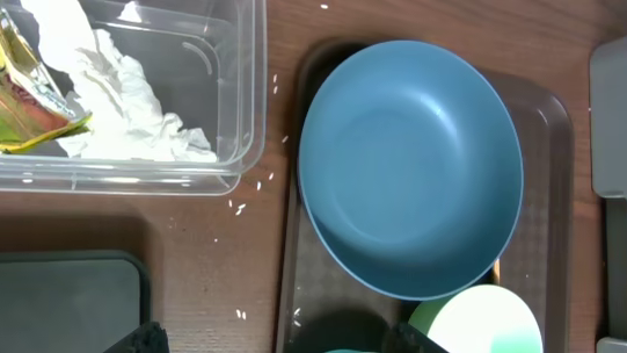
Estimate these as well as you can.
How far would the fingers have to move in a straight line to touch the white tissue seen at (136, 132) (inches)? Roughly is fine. My estimate: 7 inches.
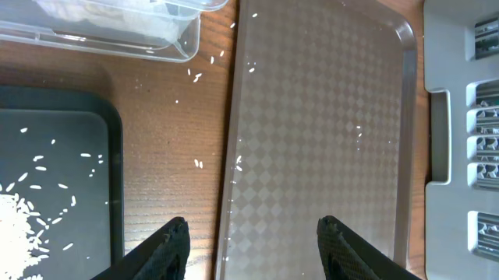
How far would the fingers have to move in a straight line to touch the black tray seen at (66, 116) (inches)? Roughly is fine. My estimate: 7 inches.
